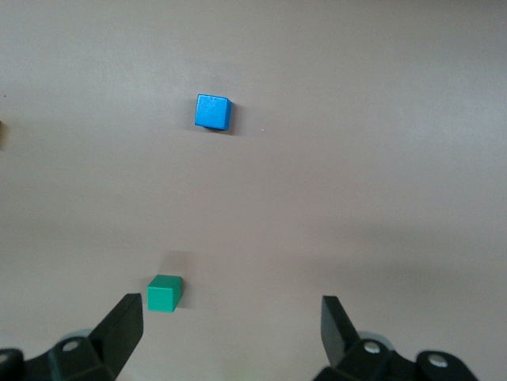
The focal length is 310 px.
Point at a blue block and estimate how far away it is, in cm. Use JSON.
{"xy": [214, 109], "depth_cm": 49.2}
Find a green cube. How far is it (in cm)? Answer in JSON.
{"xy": [164, 289], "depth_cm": 55.2}
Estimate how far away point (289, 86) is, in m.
0.527
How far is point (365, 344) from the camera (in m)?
0.106
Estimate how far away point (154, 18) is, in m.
0.518
